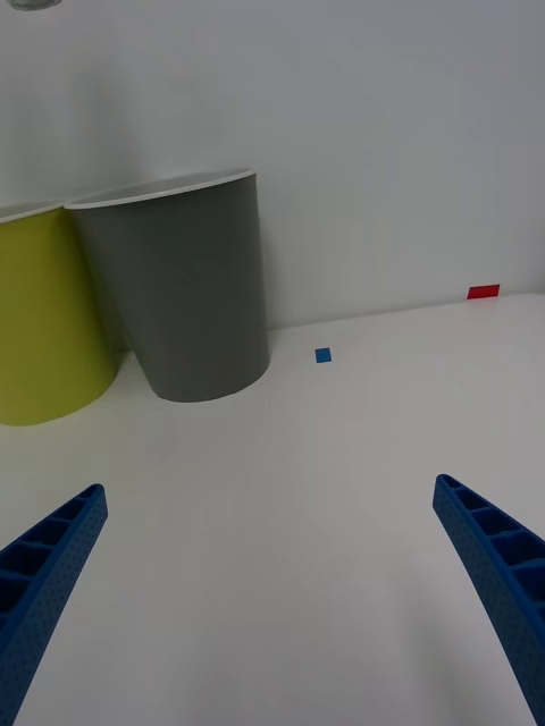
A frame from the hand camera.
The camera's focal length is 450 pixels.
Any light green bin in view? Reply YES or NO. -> YES
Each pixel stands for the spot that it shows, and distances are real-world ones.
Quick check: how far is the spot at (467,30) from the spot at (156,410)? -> 54.4 centimetres
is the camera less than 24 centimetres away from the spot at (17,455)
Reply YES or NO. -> NO
